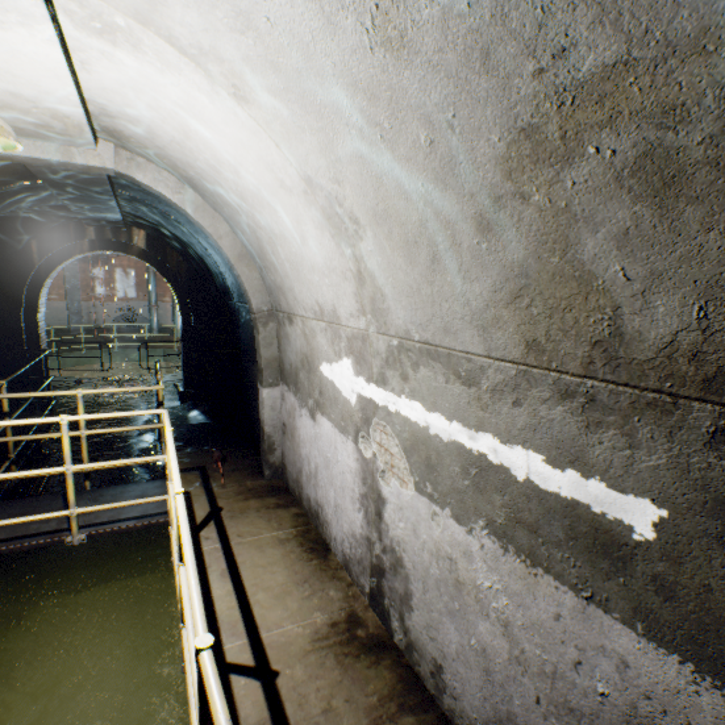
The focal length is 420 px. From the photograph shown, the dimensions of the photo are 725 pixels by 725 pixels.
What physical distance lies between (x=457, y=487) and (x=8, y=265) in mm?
11325

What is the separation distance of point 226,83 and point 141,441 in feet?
28.9

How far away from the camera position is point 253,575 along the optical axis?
3639 mm

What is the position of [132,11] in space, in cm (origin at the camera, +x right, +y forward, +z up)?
(-109, 201, 166)

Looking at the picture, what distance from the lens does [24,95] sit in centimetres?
290

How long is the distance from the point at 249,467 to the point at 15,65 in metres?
4.71

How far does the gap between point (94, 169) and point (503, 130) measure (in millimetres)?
4408

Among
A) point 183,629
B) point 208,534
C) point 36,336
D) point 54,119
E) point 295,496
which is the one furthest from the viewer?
point 36,336

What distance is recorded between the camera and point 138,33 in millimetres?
2174

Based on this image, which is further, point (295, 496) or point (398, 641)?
point (295, 496)

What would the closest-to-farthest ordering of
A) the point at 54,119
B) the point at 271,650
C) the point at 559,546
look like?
the point at 559,546
the point at 271,650
the point at 54,119

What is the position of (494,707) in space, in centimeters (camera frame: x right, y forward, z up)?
(68, 216, -180)

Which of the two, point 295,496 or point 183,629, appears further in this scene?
point 295,496

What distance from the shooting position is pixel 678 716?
1433mm

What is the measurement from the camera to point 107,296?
75.3 feet

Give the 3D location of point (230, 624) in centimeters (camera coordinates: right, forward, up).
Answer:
(-100, 308, -199)

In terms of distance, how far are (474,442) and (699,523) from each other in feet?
3.13

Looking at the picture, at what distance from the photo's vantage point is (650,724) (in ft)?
4.95

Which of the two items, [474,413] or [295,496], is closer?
[474,413]

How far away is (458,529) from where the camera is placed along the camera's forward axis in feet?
7.66

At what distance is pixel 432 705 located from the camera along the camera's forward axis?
2568 mm

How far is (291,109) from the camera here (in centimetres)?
210

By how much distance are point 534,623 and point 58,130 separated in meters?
4.91
